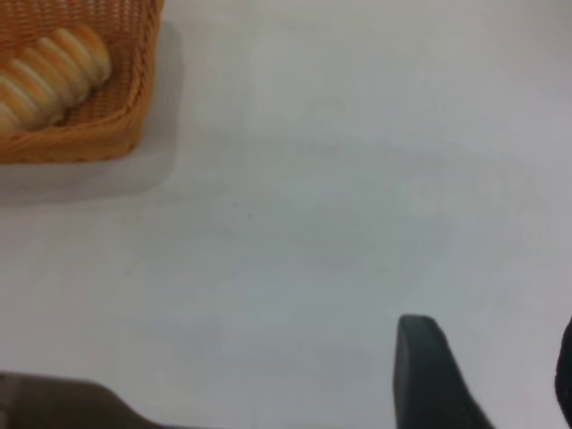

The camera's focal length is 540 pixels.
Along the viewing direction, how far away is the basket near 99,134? Around 38.5 cm
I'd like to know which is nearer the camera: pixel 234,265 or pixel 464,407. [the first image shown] Pixel 464,407
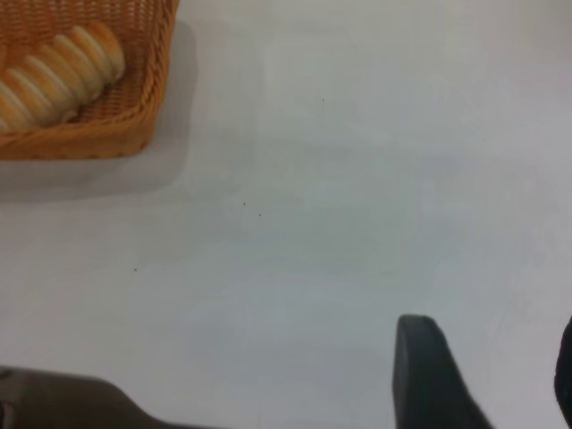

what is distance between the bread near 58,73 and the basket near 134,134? Around 8.6 cm
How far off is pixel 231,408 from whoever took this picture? Around 39.5 cm
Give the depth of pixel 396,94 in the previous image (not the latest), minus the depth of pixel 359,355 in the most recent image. 10.9 cm
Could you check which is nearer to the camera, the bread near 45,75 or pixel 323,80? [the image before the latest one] The bread near 45,75
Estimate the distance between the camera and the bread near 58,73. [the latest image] Around 44.4 cm
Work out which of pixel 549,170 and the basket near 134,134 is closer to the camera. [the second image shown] The basket near 134,134
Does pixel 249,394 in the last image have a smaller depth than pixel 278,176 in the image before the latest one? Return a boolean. True
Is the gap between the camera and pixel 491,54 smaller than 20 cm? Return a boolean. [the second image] False
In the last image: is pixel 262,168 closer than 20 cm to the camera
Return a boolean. False
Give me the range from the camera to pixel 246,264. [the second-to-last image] Around 44.2 cm
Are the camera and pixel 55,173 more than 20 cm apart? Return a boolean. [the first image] True
